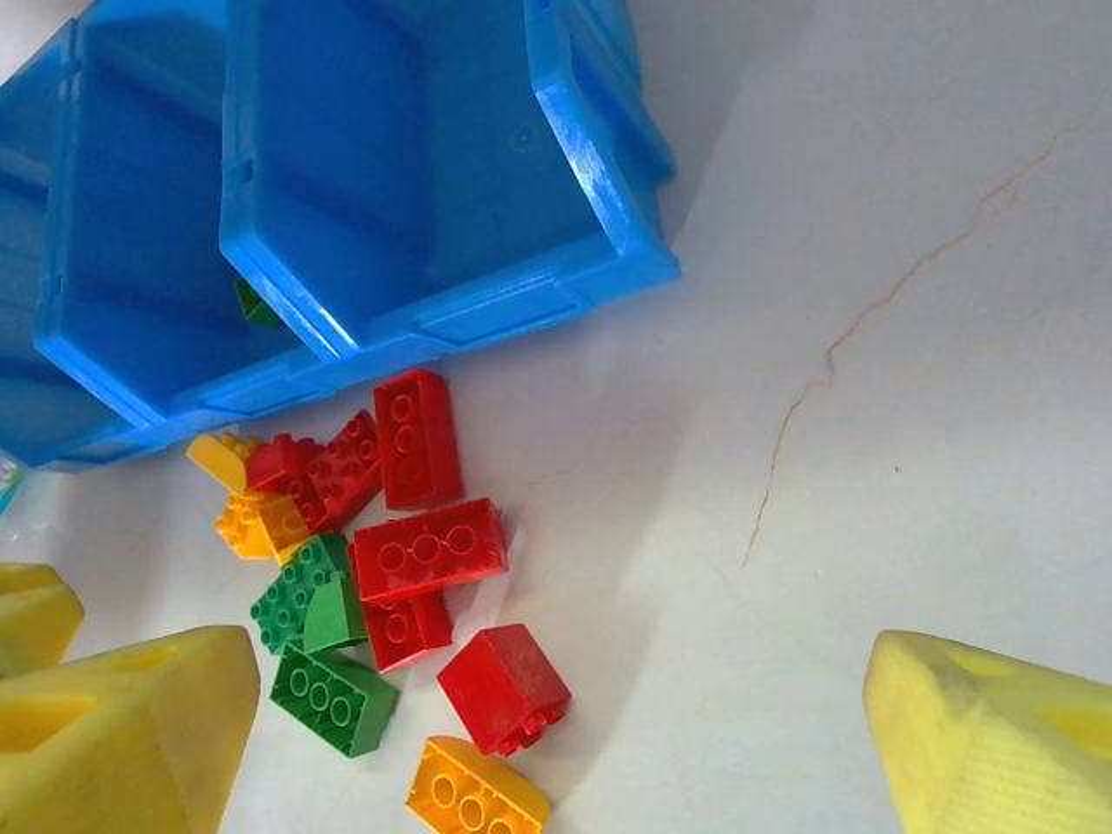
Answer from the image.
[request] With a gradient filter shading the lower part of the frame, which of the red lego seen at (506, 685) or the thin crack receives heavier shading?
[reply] The red lego.
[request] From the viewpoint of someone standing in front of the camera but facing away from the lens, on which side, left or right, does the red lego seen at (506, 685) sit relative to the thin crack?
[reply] Left.
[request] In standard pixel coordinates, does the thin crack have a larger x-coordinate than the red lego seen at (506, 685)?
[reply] Yes.
